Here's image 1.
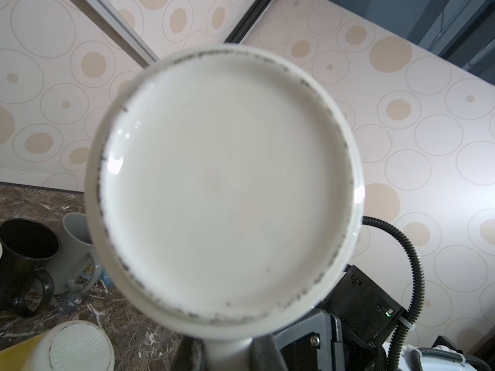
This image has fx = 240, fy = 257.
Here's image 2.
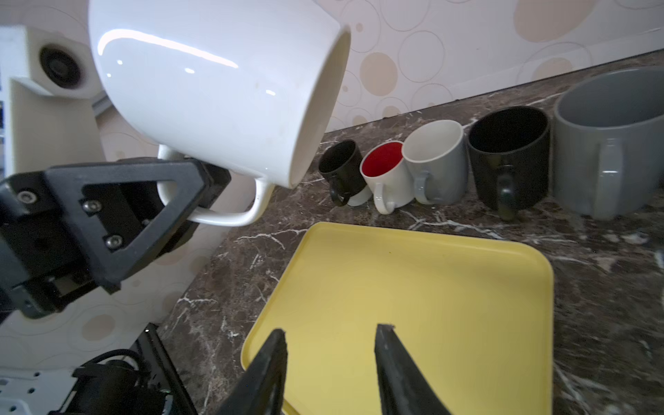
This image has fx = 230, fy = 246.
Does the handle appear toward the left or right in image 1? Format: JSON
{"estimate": "left"}
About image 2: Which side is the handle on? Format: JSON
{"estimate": "right"}
